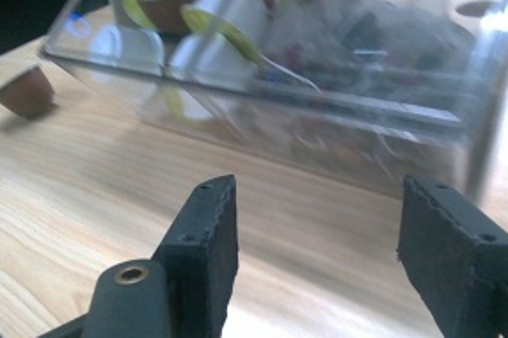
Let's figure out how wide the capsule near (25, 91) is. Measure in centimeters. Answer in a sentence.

The capsule near (25, 91) has a width of 4.1cm.

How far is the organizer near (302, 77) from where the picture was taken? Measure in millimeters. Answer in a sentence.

The organizer near (302, 77) appears at a camera distance of 170mm.

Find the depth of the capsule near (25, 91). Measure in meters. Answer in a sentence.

The capsule near (25, 91) has a depth from the camera of 0.338m.

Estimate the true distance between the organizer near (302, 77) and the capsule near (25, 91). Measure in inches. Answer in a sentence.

The real-world distance between the organizer near (302, 77) and the capsule near (25, 91) is approximately 11.5in.

